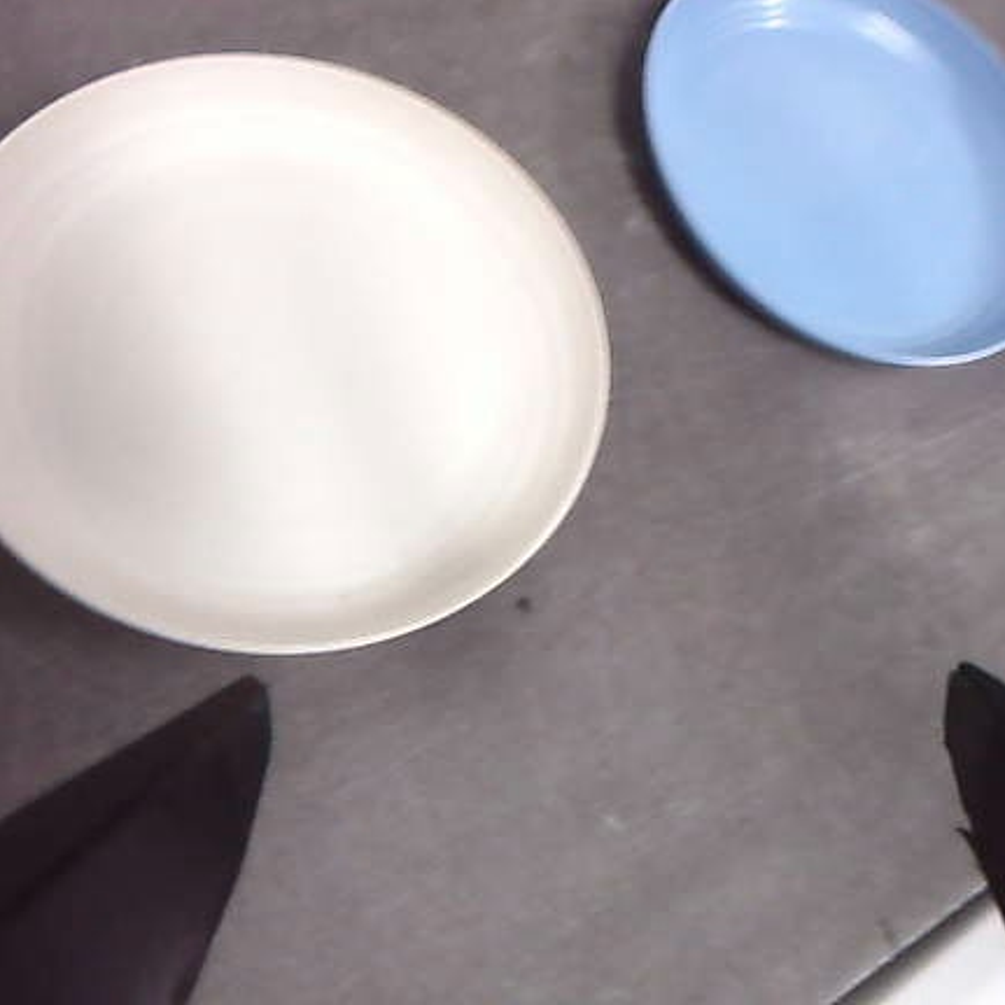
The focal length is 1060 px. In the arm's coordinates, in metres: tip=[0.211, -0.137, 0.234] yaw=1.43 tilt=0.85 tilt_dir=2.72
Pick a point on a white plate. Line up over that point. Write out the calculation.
White plate: at (259, 348)
Going straight down, the gripper lands at: (395, 858)
Offset right in the image ~ -0.059 m
Offset up in the image ~ 0.153 m
Image right, in the arm's axes = (cos(yaw), sin(yaw)) = (cos(1.43), sin(1.43)) = (0.140, 0.990)
Image up, in the arm's axes = (-sin(yaw), cos(yaw)) = (-0.990, 0.140)
Move = offset right * image right + offset up * image up = -0.059 * (0.140, 0.990) + 0.153 * (-0.990, 0.140) = (-0.160, -0.037) m
Goal = tip + move = (0.211, -0.137) + (-0.160, -0.037) = (0.051, -0.174) m
Distance to move = sqrt((-0.160)**2 + (-0.037)**2) = 0.164 m
Already lined up (within 0.02 m)? 0.164 >= 0.02, so no
